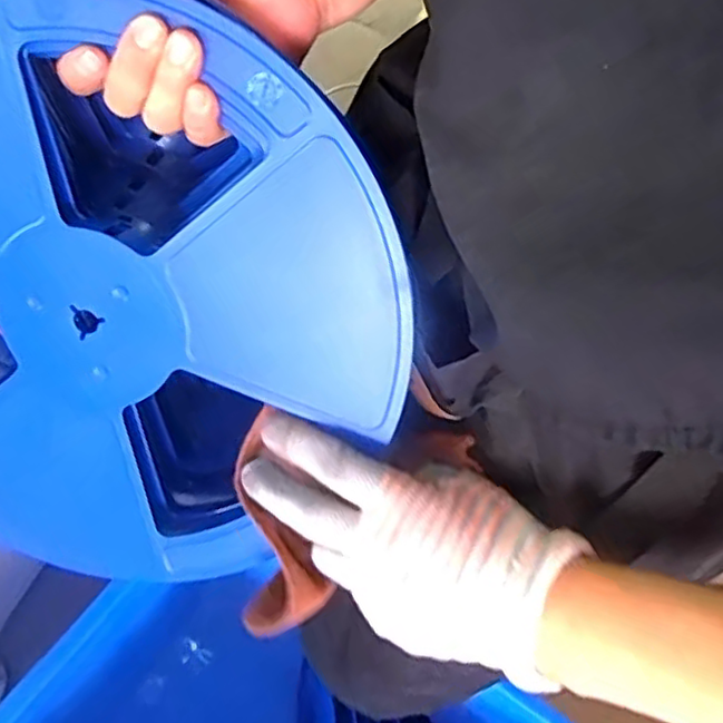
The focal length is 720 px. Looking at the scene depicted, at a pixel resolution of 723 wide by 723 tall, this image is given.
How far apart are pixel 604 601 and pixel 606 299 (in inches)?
7.07

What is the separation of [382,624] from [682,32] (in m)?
0.290

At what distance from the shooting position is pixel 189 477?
0.470 m

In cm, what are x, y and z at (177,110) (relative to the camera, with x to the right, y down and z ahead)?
(-8.2, -11.2, 30.9)

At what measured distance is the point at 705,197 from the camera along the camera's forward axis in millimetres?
189

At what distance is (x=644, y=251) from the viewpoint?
7.87 inches

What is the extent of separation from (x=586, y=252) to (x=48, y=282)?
0.860ft

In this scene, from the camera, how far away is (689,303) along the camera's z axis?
0.190m

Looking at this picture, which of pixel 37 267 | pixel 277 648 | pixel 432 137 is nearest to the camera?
pixel 432 137

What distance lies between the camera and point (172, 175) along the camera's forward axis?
0.400 metres

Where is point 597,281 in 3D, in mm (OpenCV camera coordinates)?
(67, -24, 207)

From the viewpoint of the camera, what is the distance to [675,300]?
0.630ft

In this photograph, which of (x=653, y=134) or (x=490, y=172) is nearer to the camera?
(x=653, y=134)

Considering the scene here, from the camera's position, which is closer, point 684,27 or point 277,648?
point 684,27

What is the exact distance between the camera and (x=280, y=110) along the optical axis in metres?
0.305

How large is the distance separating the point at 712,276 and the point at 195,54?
8.71 inches

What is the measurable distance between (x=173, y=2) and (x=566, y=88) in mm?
173

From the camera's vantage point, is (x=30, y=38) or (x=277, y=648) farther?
(x=277, y=648)

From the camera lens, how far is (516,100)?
234 millimetres

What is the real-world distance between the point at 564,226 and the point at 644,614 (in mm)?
191

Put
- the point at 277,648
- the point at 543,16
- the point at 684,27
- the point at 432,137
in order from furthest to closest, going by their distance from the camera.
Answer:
the point at 277,648 → the point at 432,137 → the point at 543,16 → the point at 684,27

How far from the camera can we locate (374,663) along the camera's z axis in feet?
2.131

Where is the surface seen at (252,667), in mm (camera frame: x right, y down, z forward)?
(-160, 437, 1086)
